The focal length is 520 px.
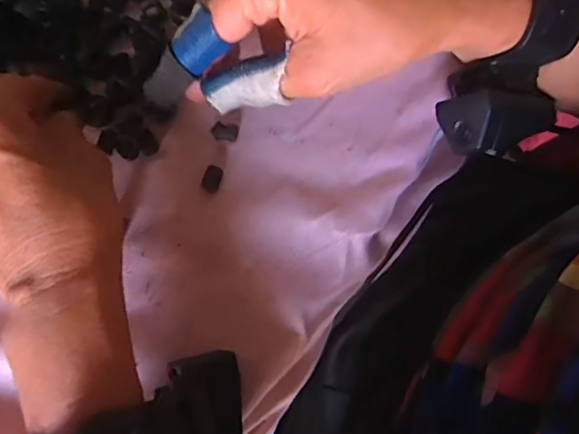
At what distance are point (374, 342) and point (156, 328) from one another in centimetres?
14.6

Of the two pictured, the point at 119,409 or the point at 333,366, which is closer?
the point at 119,409

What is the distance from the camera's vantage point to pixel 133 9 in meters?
0.32

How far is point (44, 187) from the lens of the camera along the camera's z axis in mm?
219

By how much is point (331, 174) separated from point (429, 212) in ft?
0.28

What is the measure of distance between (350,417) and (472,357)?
0.11 meters

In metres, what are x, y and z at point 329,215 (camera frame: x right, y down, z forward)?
(0.022, -0.001, 0.286)

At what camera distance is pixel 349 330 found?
1.134 feet

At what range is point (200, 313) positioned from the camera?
277mm

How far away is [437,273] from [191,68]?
0.669ft

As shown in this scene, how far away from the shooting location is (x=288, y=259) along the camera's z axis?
283 mm

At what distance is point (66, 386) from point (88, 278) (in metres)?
0.04

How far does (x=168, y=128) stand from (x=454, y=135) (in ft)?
0.52

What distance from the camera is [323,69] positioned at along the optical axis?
9.51 inches

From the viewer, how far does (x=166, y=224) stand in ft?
0.95

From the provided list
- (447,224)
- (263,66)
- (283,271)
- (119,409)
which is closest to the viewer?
(119,409)

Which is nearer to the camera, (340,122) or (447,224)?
(340,122)

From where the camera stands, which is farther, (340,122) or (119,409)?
(340,122)

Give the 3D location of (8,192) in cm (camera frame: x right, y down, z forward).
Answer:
(-11.8, -1.0, 21.9)

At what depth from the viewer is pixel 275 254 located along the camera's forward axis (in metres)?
0.28

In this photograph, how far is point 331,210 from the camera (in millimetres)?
287

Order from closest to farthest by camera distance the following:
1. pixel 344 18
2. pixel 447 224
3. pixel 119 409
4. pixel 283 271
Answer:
1. pixel 119 409
2. pixel 344 18
3. pixel 283 271
4. pixel 447 224

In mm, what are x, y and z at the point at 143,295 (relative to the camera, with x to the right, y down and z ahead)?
(-79, 42, 281)
